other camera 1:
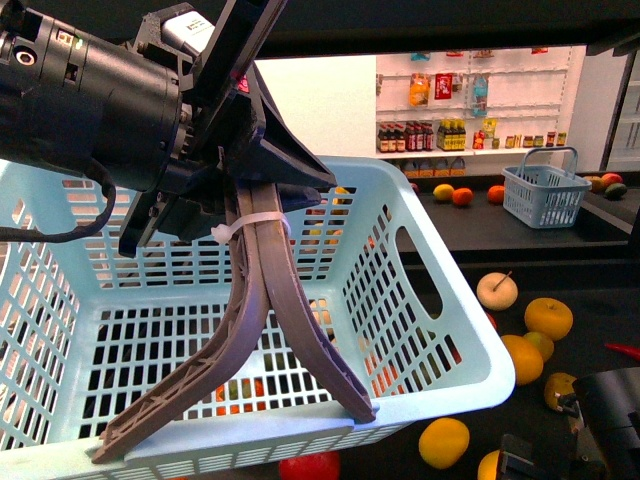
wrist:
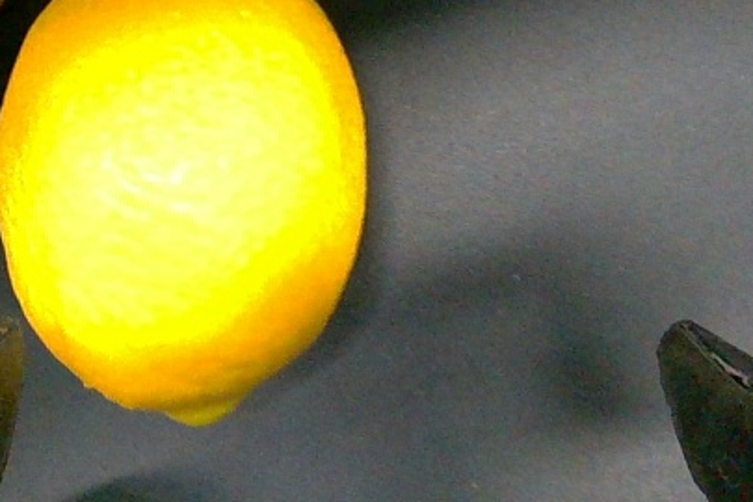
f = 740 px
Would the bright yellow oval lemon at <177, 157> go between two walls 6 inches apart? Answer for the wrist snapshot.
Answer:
Yep
